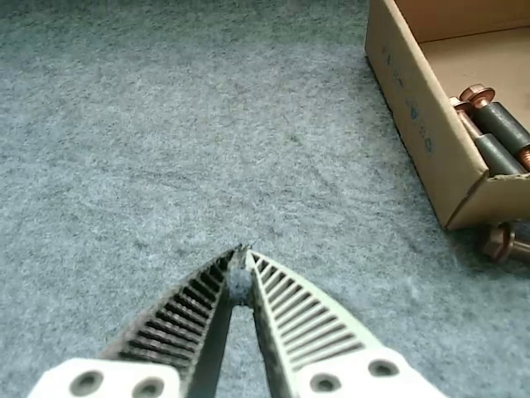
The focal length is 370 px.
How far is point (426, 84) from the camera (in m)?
0.185
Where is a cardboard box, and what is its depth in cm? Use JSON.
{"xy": [436, 47], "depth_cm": 27.0}
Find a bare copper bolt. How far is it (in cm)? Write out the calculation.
Pixel: (501, 246)
Endpoints: (505, 260), (506, 223)
Span in the image = √((506 - 505)² + (260 - 223)²) = 37 px
True span ≈ 1.8 cm
Distance = focal length · true span / span in the image = 370 · 1.8 / 37 = 18.0 cm
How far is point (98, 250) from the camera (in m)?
0.210
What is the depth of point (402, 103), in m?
0.220
